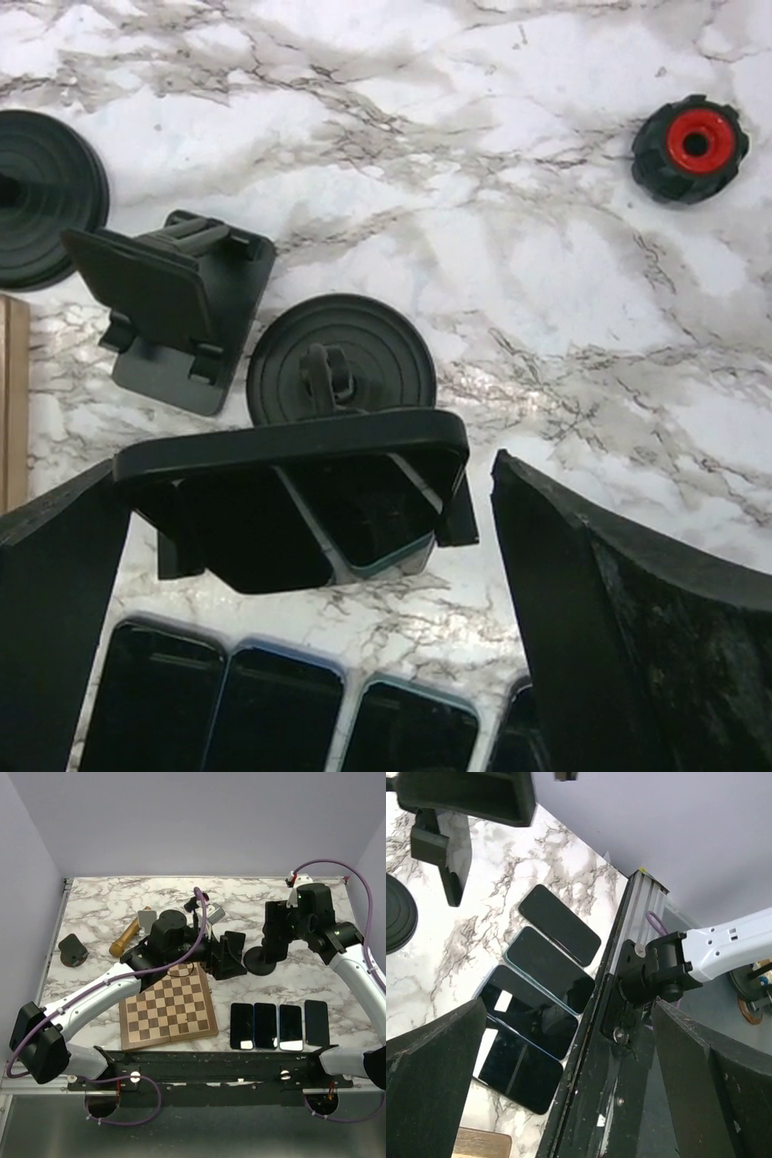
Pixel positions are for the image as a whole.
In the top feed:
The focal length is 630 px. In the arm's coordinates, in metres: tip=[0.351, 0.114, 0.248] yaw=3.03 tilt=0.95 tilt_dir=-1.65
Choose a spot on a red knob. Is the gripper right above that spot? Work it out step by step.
Red knob: at (688, 142)
Going straight down, the gripper lands at: (309, 472)
Gap right in the image ≈ 0.198 m
Gap up in the image ≈ 0.173 m
Image right, in the arm's axes = (cos(yaw), sin(yaw)) = (cos(3.03), sin(3.03)) = (-0.994, 0.111)
Image up, in the arm's axes = (-sin(yaw), cos(yaw)) = (-0.111, -0.994)
Move = gap right × image right + gap up × image up = 0.198 × (-0.994, 0.111) + 0.173 × (-0.111, -0.994) = (-0.216, -0.150) m
Goal = tip + move = (0.351, 0.114) + (-0.216, -0.150) = (0.135, -0.036) m
Distance to move = √((-0.216)² + (-0.150)²) = 0.263 m
Lined up (within 0.02 m)? 0.263 ≥ 0.02, so no
